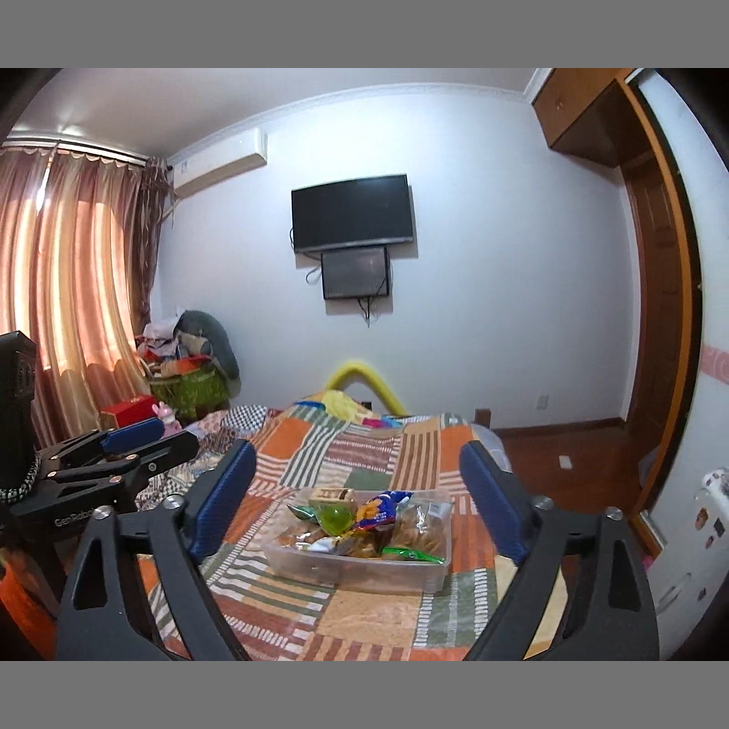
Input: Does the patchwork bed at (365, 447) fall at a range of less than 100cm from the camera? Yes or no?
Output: Yes
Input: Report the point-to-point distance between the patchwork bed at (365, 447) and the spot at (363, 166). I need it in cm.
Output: 166cm
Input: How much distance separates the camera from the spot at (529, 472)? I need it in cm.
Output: 134cm
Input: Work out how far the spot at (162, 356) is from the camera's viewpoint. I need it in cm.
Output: 164cm
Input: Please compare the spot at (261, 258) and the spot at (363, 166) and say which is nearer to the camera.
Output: The spot at (363, 166)
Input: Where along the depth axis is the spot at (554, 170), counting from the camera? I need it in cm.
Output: 118cm
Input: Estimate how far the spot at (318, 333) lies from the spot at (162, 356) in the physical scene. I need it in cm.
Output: 113cm
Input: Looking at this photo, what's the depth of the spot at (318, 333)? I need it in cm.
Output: 180cm
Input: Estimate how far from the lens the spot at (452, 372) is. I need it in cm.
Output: 171cm
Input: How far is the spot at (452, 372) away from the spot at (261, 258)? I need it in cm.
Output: 147cm
